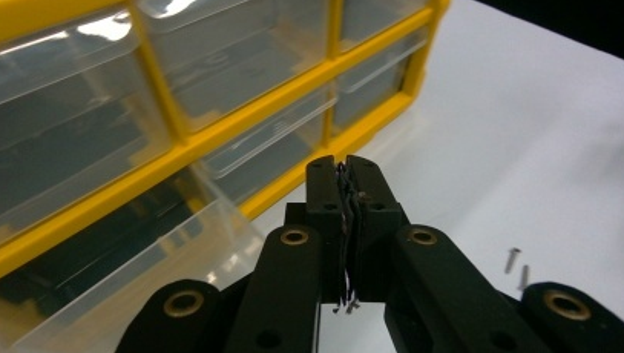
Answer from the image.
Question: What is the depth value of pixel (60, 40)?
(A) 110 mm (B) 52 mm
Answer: (A)

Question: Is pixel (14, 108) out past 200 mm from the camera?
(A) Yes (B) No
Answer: (B)

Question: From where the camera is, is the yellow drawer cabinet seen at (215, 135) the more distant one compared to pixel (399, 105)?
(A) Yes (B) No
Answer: (B)

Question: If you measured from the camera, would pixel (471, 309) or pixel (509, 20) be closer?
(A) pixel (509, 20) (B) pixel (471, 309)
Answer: (B)

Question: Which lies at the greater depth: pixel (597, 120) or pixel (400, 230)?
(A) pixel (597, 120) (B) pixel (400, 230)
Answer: (A)

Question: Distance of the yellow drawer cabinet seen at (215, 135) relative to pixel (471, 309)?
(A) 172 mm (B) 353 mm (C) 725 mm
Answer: (A)

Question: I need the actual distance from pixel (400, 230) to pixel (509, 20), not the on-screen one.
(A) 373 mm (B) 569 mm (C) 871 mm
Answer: (B)

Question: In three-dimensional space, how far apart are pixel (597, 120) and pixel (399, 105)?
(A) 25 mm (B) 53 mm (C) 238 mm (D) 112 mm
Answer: (C)

